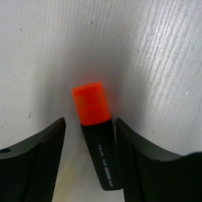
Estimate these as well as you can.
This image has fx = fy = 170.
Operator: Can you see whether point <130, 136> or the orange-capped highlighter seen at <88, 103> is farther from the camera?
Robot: The orange-capped highlighter seen at <88, 103> is farther.
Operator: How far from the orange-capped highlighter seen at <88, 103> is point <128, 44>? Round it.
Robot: About 6 centimetres.
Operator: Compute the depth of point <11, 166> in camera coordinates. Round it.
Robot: Somewhere near 6 centimetres.
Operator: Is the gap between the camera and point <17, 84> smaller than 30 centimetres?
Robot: Yes.
